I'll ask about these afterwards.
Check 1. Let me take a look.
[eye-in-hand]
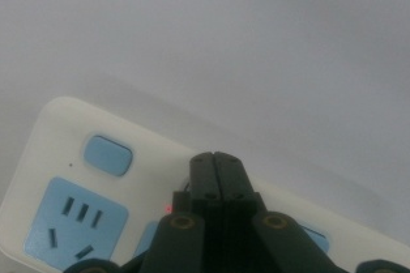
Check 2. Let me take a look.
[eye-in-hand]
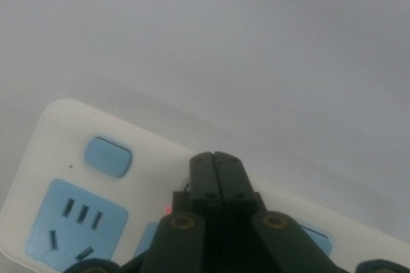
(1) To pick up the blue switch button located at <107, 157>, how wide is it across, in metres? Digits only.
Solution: 0.012
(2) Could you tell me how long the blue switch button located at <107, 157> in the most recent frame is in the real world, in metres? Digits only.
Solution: 0.019
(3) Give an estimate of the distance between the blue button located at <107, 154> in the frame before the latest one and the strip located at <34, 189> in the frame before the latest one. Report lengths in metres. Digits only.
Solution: 0.033
